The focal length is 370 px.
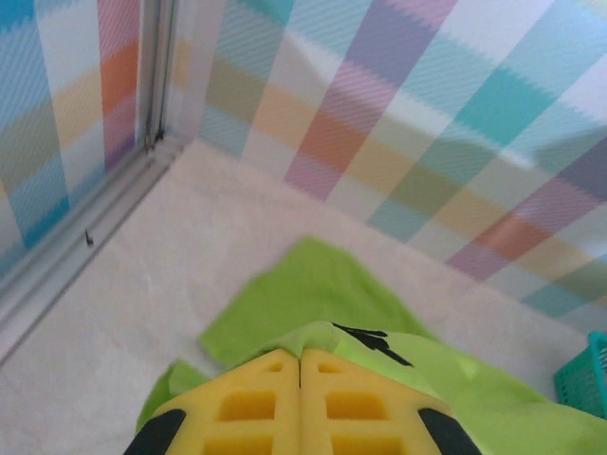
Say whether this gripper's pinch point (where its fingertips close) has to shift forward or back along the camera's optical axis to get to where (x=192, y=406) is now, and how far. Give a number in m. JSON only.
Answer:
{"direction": "back", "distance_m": 0.029}

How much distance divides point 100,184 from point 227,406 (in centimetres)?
60.4

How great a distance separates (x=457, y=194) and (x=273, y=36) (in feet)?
1.225

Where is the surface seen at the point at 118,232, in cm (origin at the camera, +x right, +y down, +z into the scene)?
(-25.1, 0.5, 51.6)

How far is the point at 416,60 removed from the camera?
479 millimetres

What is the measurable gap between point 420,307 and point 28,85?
615 mm

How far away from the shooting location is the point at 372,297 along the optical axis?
60.3 cm

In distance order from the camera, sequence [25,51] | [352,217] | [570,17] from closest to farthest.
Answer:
[25,51] → [570,17] → [352,217]

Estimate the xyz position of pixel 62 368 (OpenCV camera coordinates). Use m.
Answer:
(-0.259, 0.153, 0.404)

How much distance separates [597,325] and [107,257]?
0.885 m

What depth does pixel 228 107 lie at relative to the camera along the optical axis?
61.0 centimetres

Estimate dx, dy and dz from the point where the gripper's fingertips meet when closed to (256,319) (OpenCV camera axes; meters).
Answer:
(-0.057, 0.087, 0.408)

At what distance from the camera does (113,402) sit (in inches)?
15.89

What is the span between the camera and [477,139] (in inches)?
20.88

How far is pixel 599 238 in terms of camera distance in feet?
1.925

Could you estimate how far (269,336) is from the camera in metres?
0.494

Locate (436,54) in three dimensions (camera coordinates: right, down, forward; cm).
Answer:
(17.5, -22.1, 46.7)

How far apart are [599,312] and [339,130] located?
607 mm

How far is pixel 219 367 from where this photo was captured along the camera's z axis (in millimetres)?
465

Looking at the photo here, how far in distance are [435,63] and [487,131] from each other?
0.124 metres

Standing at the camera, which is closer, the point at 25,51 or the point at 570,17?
the point at 25,51

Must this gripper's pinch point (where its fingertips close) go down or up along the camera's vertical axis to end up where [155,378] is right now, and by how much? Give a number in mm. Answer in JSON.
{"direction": "down", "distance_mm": 140}

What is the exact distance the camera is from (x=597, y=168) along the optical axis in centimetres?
51.0

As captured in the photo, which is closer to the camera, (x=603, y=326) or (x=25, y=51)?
(x=25, y=51)

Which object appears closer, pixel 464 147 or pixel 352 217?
pixel 464 147

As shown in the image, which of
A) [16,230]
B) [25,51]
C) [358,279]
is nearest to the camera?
[25,51]

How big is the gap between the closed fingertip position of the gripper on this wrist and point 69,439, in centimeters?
40.5
